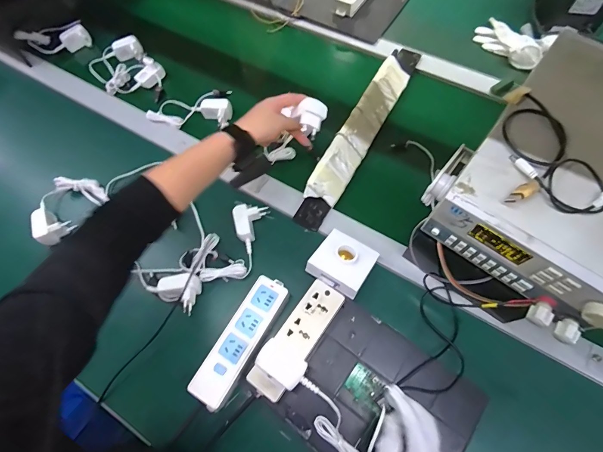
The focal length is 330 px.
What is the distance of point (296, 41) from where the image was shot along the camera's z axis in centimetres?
116.4

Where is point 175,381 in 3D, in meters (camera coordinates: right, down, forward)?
(-0.188, 0.232, 0.498)

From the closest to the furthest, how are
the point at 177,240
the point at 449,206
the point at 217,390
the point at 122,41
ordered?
the point at 449,206 → the point at 217,390 → the point at 177,240 → the point at 122,41

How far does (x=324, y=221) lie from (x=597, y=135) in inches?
15.06

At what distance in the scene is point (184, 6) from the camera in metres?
0.96

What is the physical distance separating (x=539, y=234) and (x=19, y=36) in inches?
42.82

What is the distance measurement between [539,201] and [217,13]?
3.419 feet

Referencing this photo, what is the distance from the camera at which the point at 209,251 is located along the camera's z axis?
56.5cm

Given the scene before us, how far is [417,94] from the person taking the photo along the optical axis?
28.58 inches

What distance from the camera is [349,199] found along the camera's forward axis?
2.048 feet

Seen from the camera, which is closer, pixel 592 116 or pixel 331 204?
pixel 592 116

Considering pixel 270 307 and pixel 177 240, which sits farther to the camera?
pixel 177 240

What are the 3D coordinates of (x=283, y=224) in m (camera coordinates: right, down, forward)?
(-0.032, -0.003, 0.590)

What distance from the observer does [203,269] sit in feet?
1.81

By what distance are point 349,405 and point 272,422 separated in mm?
112

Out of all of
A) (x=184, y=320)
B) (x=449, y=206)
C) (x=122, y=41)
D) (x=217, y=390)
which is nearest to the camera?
(x=449, y=206)

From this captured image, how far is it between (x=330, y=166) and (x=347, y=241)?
0.474 ft

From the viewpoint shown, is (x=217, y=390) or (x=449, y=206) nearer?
(x=449, y=206)

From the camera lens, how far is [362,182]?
2.044ft

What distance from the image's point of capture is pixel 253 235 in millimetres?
578

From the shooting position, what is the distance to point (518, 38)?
27.80 inches

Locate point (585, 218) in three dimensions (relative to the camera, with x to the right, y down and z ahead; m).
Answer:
(0.304, -0.009, 0.356)

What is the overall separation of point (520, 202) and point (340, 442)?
0.36 meters
